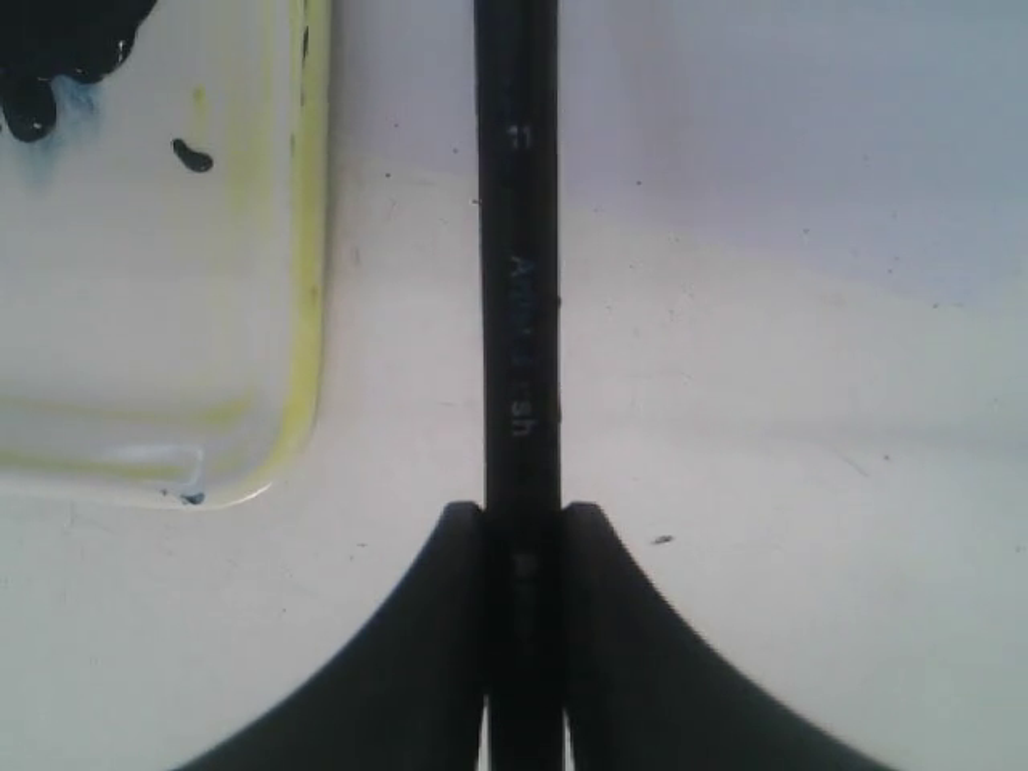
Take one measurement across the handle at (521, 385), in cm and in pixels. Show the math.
True size ≈ 1.1 cm
Opposite edges: (484, 385), (558, 385)
Size in the image = 558 − 484 = 74 px
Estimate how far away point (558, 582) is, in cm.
10.6
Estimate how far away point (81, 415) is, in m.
0.206
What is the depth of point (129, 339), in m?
0.202
